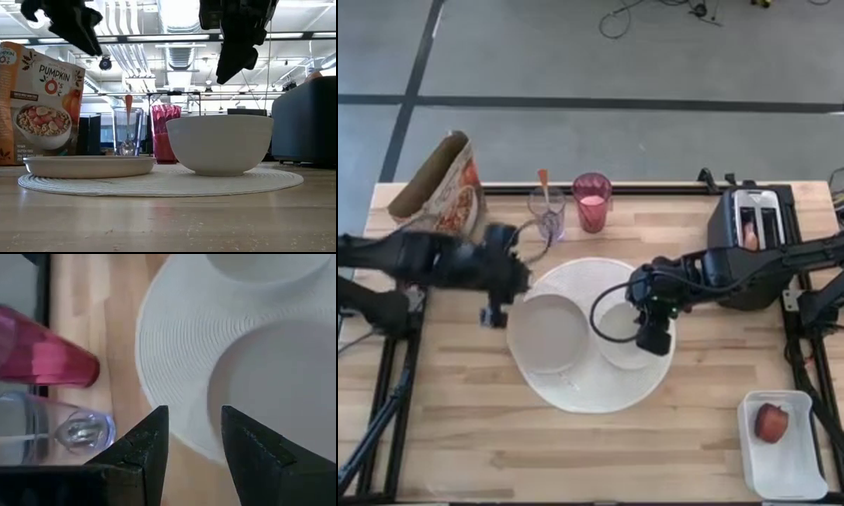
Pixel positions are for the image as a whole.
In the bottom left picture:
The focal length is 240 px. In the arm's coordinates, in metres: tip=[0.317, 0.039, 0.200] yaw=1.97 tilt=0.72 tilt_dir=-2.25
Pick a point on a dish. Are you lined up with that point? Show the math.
Dish: at (306, 386)
Going straight down, the gripper lands at: (247, 432)
Error right in the picture ≈ 0.069 m
Error up in the picture ≈ 0.050 m
Picture right, in the arm's axes = (cos(yaw), sin(yaw)) = (cos(1.97), sin(1.97)) = (-0.389, 0.921)
Picture up, in the arm's axes = (-sin(yaw), cos(yaw)) = (-0.921, -0.389)
Move = error right × picture right + error up × picture up = 0.069 × (-0.389, 0.921) + 0.050 × (-0.921, -0.389) = (-0.073, 0.044) m
New position = tip + move = (0.317, 0.039) + (-0.073, 0.044) = (0.244, 0.083) m
Distance to move = √((-0.073)² + 0.044²) = 0.085 m
Lined up (within 0.02 m)? 0.085 ≥ 0.02, so no
